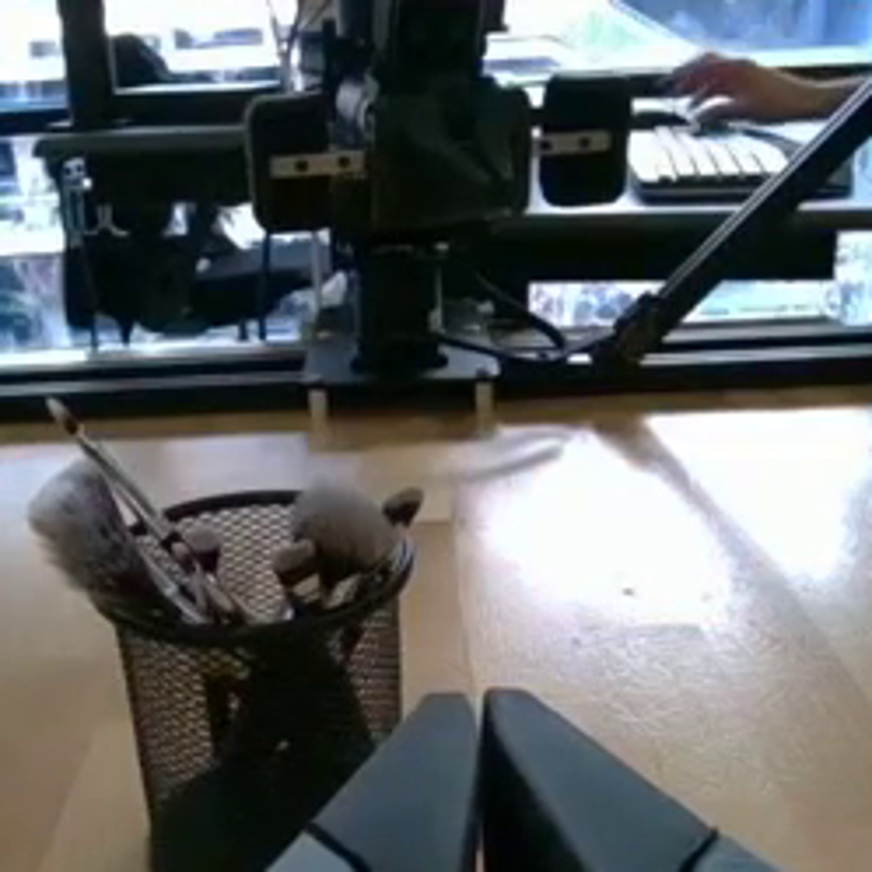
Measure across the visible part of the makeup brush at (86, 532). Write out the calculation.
Real span ≈ 4.0 cm
Edge pixels: (49, 480), (143, 611)
Span in the image = √((143 - 49)² + (611 - 480)²) = 161 px
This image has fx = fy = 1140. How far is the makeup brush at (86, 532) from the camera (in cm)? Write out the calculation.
Distance from the camera = focal length · real span / span in the image = 1140 · 4.0 / 161 = 28.3 cm
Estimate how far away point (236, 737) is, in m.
0.299
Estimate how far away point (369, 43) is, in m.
0.567
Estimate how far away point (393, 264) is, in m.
0.720
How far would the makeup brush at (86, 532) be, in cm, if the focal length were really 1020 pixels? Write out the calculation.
Distance from the camera = focal length · real span / span in the image = 1020 · 4.0 / 161 = 25.3 cm
